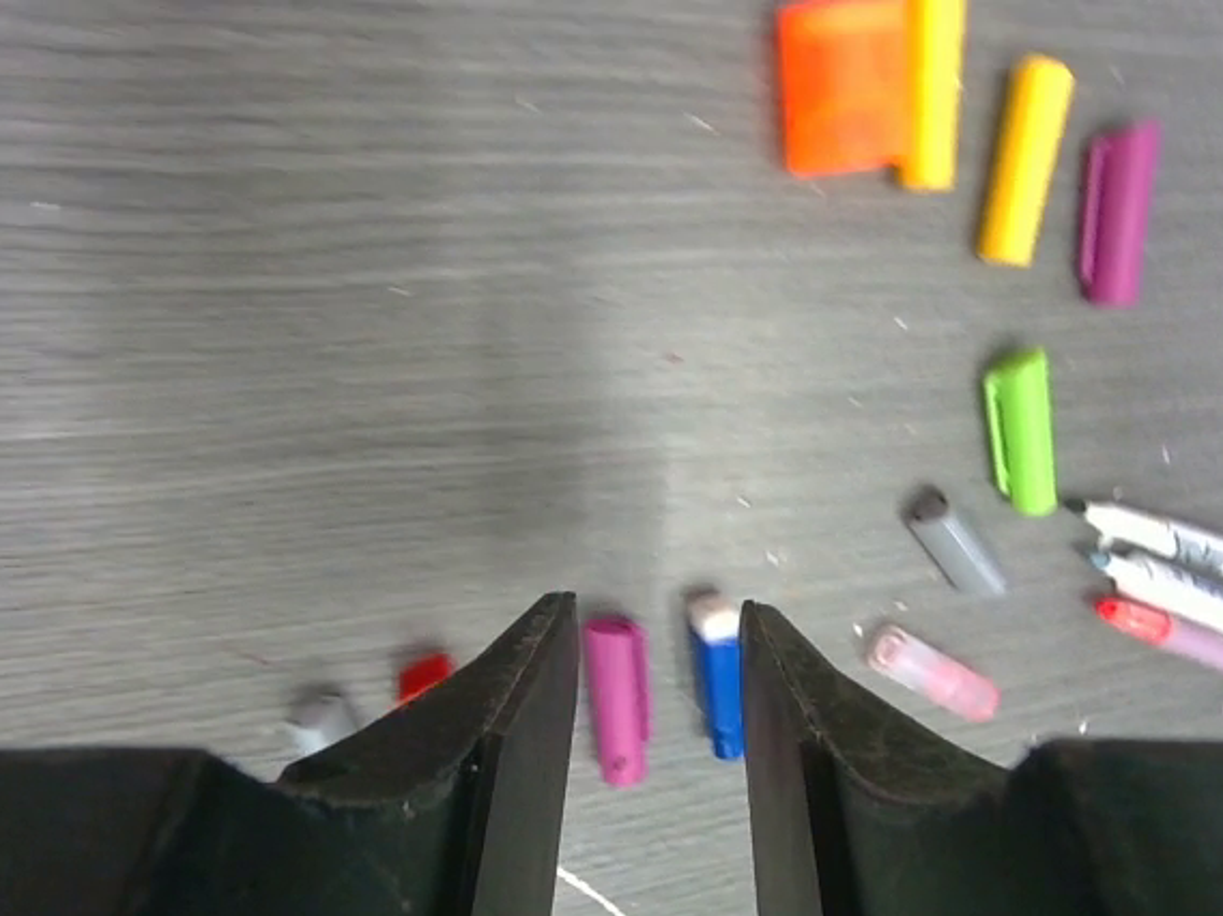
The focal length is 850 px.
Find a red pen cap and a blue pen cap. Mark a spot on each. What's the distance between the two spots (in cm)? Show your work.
Red pen cap: pixel (1150, 624), depth ≈ 24.3 cm
Blue pen cap: pixel (716, 650), depth ≈ 19.5 cm
Difference in the image plane ≈ 12.9 cm
Depth difference = 24.3 − 19.5 = 4.8 cm
Total distance = √(difference in the image plane² + depth difference²) = √(12.9² + 4.8²) = 13.8 cm
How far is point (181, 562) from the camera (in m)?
0.164
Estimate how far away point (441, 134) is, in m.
0.156
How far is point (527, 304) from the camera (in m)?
0.170
